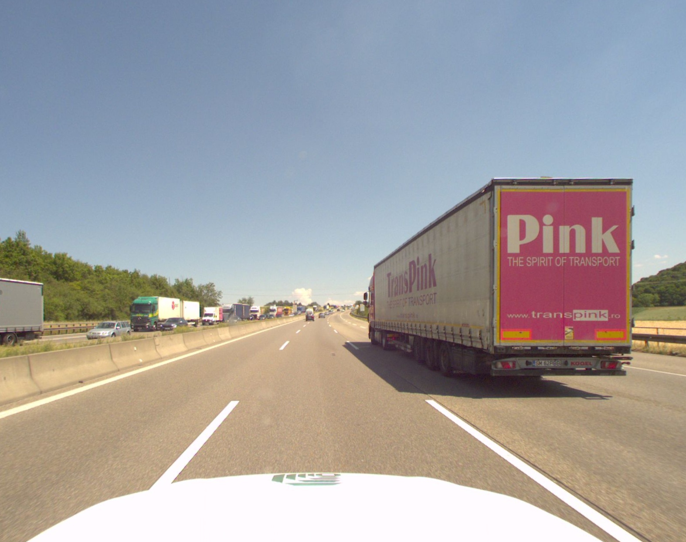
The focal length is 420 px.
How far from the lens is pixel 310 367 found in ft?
40.3

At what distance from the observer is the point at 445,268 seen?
10663mm

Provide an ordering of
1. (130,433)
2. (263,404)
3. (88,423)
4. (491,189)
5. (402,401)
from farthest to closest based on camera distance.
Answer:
(491,189)
(402,401)
(263,404)
(88,423)
(130,433)

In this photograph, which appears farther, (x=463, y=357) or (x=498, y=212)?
(x=463, y=357)

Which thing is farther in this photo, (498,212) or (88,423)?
(498,212)

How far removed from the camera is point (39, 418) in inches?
231

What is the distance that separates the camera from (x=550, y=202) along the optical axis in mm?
7395

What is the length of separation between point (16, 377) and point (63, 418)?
2.53m

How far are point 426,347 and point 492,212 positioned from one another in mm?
5602

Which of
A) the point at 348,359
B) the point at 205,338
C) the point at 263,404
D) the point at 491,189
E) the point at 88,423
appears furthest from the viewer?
the point at 205,338

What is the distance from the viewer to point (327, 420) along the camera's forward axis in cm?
600

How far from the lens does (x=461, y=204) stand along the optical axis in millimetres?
9735

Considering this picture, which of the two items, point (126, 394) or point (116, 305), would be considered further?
point (116, 305)

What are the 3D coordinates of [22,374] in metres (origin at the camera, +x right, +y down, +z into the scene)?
(-6.34, 2.02, 7.60)

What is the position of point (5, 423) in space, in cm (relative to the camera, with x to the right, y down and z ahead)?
(-489, 217, 548)

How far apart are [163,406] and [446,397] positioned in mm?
5061

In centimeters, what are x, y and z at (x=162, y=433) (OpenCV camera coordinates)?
(-239, 212, 518)

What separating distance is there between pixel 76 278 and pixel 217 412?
7604cm

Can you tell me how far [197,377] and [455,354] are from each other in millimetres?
6315

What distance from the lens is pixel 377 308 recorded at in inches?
816

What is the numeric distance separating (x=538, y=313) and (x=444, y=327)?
422cm

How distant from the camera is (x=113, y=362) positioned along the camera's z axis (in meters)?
11.3

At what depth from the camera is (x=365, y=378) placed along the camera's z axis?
33.5 ft
